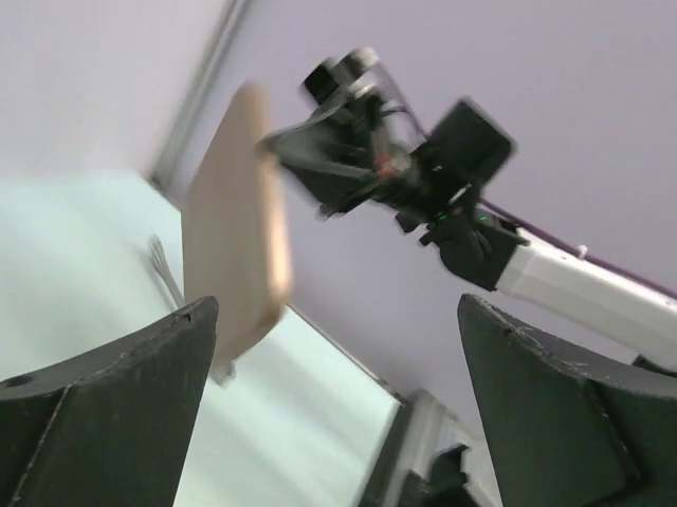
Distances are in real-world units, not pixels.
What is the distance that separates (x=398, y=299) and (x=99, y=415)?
0.746m

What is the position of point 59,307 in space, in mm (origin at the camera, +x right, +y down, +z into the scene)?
(-355, 64, 515)

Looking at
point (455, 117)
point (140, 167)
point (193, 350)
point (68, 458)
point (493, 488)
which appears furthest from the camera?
point (140, 167)

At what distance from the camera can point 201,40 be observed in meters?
0.738

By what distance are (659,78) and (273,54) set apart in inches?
24.46

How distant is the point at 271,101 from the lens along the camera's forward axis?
2.595ft

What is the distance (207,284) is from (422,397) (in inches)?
23.85

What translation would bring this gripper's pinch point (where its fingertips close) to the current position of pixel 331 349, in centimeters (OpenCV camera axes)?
(-1.8, 15.5, 62.5)

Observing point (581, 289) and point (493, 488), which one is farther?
point (493, 488)

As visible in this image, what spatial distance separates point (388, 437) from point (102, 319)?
469 mm

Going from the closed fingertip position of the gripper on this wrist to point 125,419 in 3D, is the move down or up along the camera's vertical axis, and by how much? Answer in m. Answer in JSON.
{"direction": "down", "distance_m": 0.017}

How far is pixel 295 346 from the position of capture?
0.718 meters

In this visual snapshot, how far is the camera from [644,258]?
2.129ft

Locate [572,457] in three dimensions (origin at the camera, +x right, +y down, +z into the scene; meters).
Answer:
(0.044, 0.038, 0.077)

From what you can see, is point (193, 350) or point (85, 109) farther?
point (85, 109)

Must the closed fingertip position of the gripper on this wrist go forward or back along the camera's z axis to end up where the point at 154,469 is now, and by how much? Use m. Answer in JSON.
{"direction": "back", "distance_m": 0.049}

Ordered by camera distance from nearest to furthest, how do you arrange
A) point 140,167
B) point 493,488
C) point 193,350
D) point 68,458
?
point 68,458 < point 193,350 < point 493,488 < point 140,167

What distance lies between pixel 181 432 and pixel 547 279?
0.338 meters

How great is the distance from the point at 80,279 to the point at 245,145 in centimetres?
41.7

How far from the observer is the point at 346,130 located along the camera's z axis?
329 millimetres

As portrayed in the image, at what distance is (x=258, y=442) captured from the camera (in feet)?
1.750

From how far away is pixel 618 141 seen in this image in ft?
2.036

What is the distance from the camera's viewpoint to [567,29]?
1.988 ft

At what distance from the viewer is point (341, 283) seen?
2.752 feet

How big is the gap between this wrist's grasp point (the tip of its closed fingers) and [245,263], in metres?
0.139

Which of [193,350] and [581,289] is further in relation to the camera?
[581,289]

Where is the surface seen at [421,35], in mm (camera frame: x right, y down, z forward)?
(130, -363, 673)
